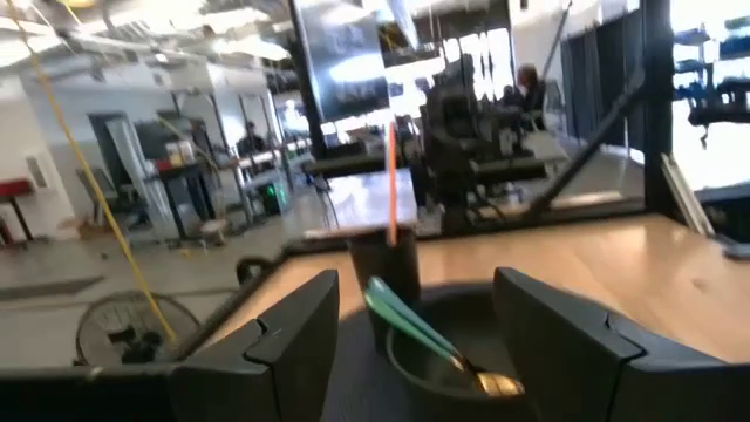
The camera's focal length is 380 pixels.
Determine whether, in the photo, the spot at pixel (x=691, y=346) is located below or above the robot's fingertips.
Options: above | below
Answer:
below
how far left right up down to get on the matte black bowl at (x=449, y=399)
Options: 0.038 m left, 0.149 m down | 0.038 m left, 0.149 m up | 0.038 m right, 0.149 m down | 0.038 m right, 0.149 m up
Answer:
0.038 m right, 0.149 m down
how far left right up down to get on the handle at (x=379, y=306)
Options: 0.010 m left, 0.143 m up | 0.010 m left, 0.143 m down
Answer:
0.010 m left, 0.143 m down
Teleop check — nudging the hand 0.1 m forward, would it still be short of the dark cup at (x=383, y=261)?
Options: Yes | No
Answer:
Yes
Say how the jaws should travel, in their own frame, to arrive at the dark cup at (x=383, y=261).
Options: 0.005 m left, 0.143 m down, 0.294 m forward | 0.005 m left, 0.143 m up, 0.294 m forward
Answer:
0.005 m left, 0.143 m down, 0.294 m forward
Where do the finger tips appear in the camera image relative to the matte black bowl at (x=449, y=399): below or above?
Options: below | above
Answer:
above
